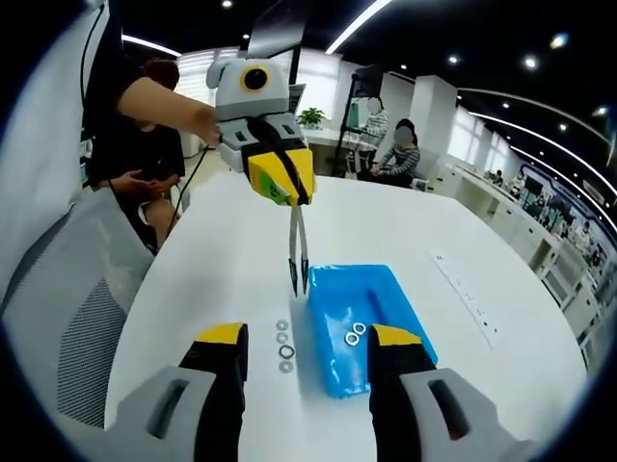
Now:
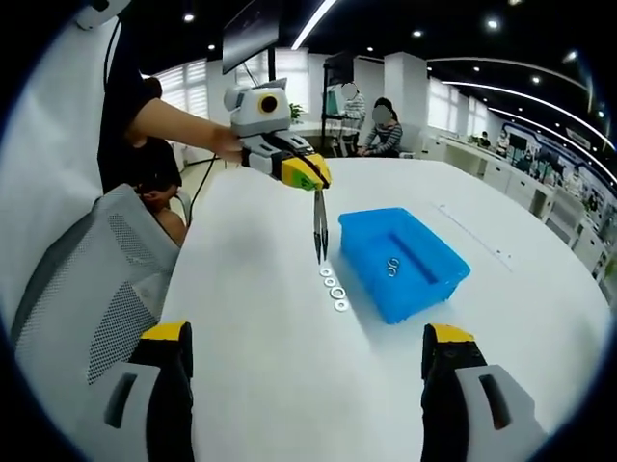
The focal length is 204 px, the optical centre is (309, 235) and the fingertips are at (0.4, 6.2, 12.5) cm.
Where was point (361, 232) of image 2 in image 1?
[332, 286]
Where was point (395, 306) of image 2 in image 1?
[343, 382]
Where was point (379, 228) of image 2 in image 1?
[354, 284]
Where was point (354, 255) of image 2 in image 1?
[317, 311]
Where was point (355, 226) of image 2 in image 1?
[326, 279]
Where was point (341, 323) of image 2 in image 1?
[281, 385]
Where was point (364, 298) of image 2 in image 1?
[313, 364]
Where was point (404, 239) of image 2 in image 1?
[381, 301]
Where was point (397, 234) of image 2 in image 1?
[375, 292]
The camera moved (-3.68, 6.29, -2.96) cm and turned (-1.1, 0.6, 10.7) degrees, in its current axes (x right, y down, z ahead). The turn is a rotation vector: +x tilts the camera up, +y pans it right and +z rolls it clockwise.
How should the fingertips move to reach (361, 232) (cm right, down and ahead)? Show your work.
Same point in image 1: (332, 286)
Lens distortion: small
Without the rotation = (332, 286) rotated by (1.1, -0.6, -10.7) degrees = (338, 277)
Parallax in y = 277 − 232 = 45 px
Pixels from centre = 277 − 235 = 42 px
Depth = (focal length × move down − pixels from centre × move ahead) ÷ parallax = (204 × 6.29 − 42 × (-2.96)) ÷ 45 = (1283.16 − (-124.32)) ÷ 45 = 1407.48 ÷ 45 = 31.3 cm
Right of the camera = (x − centre x) × depth ÷ focal length = (361 − 309) × 31.3 ÷ 204 = 8.0 cm
Down from the camera = (y − centre y) × depth ÷ focal length = (232 − 235) × 31.3 ÷ 204 = -0.5 cm
Offset = (right, down, depth) − fingertips = (8.0, -0.5, 31.3) − (0.4, 6.2, 12.5) = (7.6, -6.7, 18.8) cm
Is that point where the fingertips would close? no
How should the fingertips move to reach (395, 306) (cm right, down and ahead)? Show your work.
Same point in image 1: (343, 382)
Lens distortion: too large to triangulate
Depth ≈ 17.8 cm
Right of the camera ≈ 8.4 cm
Down from the camera ≈ 7.0 cm
Offset = (right, down, depth) − fingertips = (8.4, 7.0, 17.8) − (0.4, 6.2, 12.5) = (8.0, 0.8, 5.3) cm
Is that point where the fingertips would close? no
